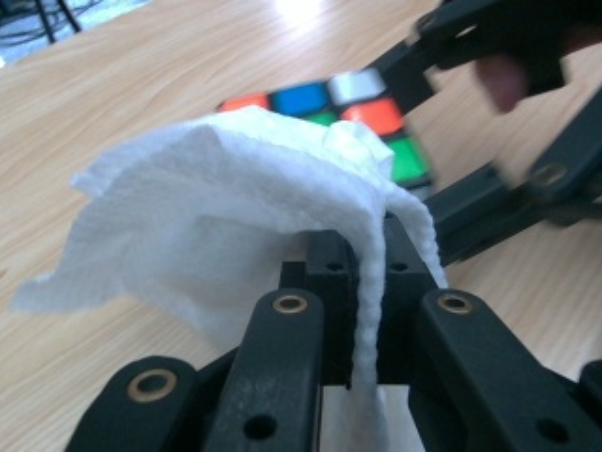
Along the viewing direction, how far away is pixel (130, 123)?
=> 0.277 m.
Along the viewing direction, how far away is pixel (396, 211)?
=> 0.096 m.
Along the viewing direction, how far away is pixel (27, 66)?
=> 0.326 m.
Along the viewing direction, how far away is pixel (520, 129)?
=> 0.251 m.
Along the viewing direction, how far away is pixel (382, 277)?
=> 0.077 m.
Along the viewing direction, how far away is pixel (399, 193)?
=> 0.092 m.
